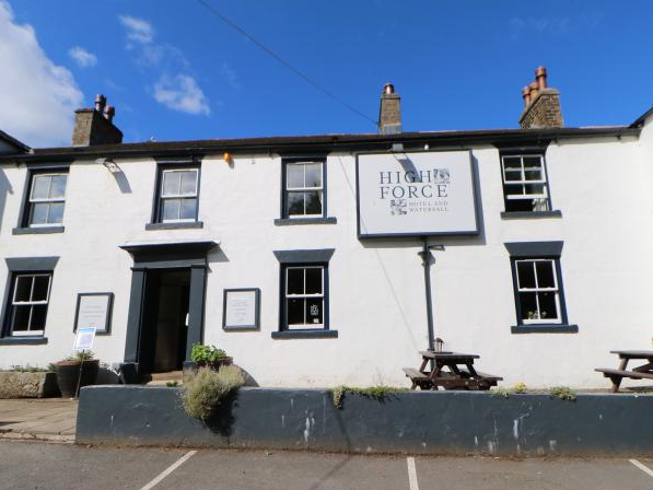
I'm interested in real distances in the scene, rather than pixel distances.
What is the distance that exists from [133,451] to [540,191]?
33.1 feet

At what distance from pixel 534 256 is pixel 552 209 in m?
1.35

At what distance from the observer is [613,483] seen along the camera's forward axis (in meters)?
4.02

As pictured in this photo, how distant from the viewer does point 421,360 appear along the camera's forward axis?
849 centimetres

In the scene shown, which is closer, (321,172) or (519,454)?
(519,454)

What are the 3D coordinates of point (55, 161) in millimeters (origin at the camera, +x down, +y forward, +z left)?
(-2246, 10620, 7304)

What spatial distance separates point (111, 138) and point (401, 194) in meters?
9.73

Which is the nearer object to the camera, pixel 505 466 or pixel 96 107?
pixel 505 466

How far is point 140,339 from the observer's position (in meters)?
9.17

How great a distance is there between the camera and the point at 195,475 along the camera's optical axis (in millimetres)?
4402

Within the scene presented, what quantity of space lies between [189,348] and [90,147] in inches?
249

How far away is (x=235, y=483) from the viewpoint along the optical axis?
164 inches

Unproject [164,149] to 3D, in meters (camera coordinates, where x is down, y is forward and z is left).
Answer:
(-2.50, 10.24, 4.24)

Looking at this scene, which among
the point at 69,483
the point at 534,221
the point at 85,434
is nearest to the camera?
the point at 69,483

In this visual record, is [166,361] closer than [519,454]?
No

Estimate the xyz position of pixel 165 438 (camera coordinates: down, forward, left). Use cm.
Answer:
(267, 524, 222)

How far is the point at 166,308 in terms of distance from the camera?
10985 millimetres

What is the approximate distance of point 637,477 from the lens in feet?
13.6

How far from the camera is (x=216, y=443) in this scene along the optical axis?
5194mm

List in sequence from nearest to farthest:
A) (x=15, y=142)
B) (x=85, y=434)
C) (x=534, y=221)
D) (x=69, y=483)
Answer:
(x=69, y=483) < (x=85, y=434) < (x=534, y=221) < (x=15, y=142)

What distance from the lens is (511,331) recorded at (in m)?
8.44

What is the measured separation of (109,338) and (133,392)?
4.55m

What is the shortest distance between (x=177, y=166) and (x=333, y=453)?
27.3ft
